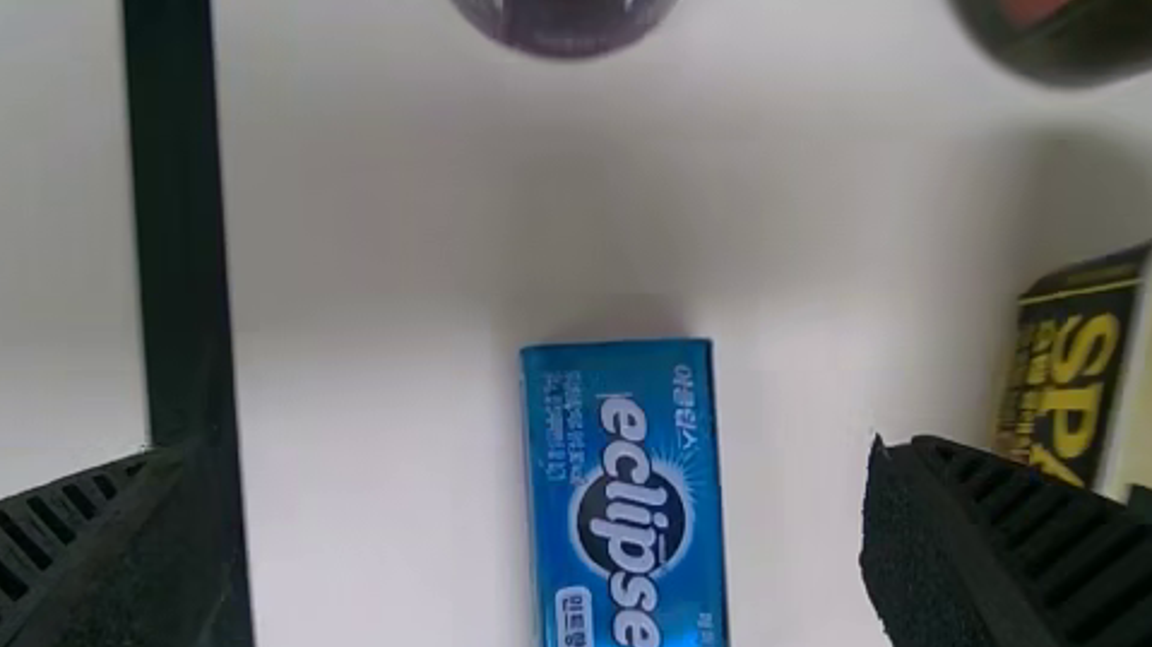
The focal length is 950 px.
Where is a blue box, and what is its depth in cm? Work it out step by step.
Position in the image: (619, 414)
Edge pixels: (532, 542), (721, 531)
Size in the image = sqrt((721 - 532)^2 + (542 - 531)^2) = 189 px
True size ≈ 3.7 cm
Depth = focal length * true size / size in the image = 950 * 3.7 / 189 = 18.6 cm
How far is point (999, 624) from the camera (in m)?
0.080
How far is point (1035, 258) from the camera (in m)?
0.217
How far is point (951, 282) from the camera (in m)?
0.215
